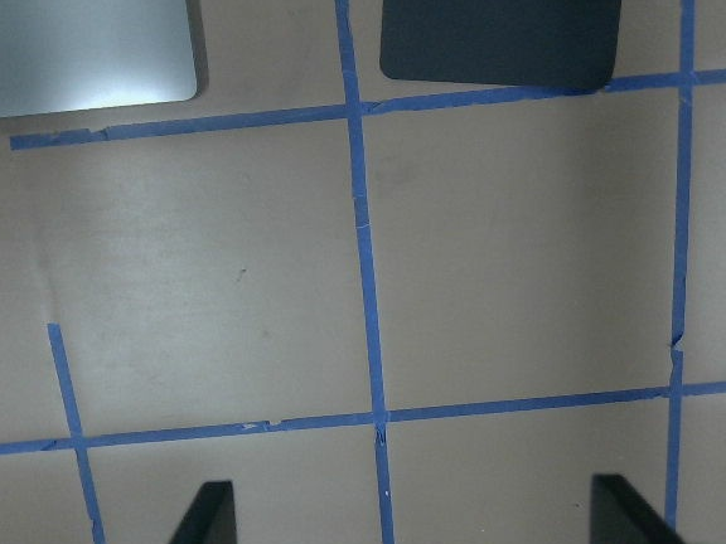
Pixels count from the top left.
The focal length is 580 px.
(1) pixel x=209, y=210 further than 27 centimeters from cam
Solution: yes
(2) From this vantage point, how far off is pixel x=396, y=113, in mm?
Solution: Approximately 421 millimeters.
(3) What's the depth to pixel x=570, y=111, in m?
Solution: Close to 0.420 meters.
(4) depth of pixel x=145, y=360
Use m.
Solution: Close to 0.461 meters.
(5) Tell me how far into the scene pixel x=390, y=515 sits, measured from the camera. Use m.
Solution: Estimated at 0.492 meters.
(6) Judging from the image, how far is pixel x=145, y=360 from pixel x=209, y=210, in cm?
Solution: About 13.2 centimeters.
